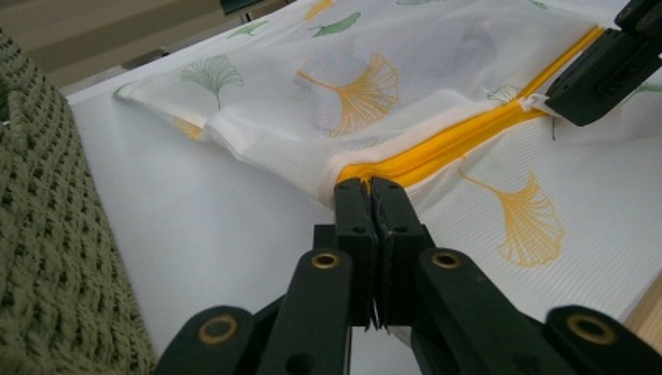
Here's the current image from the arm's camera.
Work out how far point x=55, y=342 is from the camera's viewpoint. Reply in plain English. The estimated depth of point x=55, y=342 from the camera is 10.6 centimeters.
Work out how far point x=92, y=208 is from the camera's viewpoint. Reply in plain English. The estimated depth of point x=92, y=208 from the camera is 21.6 centimeters.
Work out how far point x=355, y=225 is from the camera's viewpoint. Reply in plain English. The estimated depth of point x=355, y=225 from the camera is 8.3 centimeters.
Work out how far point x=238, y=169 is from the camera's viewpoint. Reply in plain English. The estimated depth of point x=238, y=169 from the camera is 24.6 centimeters.
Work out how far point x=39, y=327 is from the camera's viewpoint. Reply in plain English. The estimated depth of point x=39, y=327 from the camera is 10.5 centimeters.
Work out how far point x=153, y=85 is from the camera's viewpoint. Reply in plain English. The estimated depth of point x=153, y=85 from the camera is 31.8 centimeters.
